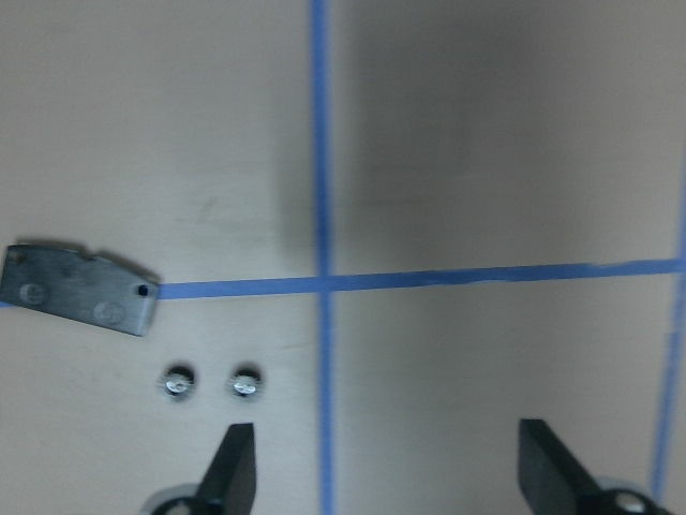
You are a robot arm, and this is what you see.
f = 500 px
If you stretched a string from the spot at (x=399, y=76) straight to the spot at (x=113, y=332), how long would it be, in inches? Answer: Approximately 9.3 in.
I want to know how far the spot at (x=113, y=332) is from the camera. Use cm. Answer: Approximately 31.4 cm.
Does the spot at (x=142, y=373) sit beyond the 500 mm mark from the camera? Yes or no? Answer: No.
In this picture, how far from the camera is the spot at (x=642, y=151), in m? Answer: Approximately 0.316 m.
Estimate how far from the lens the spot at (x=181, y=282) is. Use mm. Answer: Approximately 311 mm.
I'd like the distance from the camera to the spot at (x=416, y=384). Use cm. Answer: Approximately 33.6 cm.
